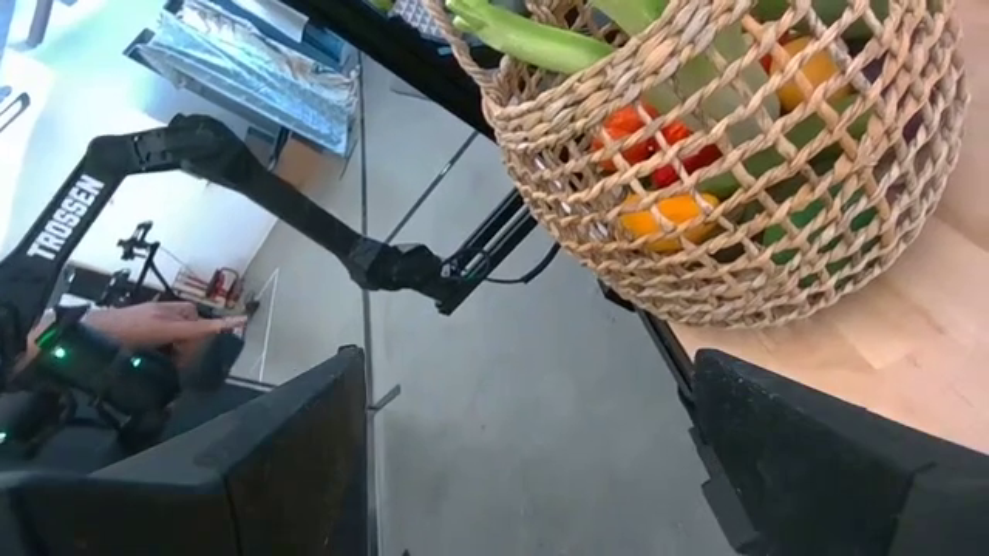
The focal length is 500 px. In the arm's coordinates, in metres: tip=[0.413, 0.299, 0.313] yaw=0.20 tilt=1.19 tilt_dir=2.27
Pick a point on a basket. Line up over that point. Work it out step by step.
Basket: pixel (727, 186)
Going straight down, the gripper lands at: (951, 522)
Error right in the picture: about -0.002 m
Error up in the picture: about 0.165 m
Picture right, in the arm's axes = (cos(yaw), sin(yaw)) = (cos(0.20), sin(0.20)) = (0.980, 0.199)
Picture up, in the arm's axes = (-sin(yaw), cos(yaw)) = (-0.199, 0.980)
Move = error right * picture right + error up * picture up = -0.002 * (0.980, 0.199) + 0.165 * (-0.199, 0.980) = (-0.035, 0.161) m
Target = tip + move = (0.413, 0.299) + (-0.035, 0.161) = (0.378, 0.460) m
Length of the move = sqrt((-0.035)^2 + 0.161^2) = 0.165 m
Already lined up (within 0.02 m)? 0.165 >= 0.02, so no
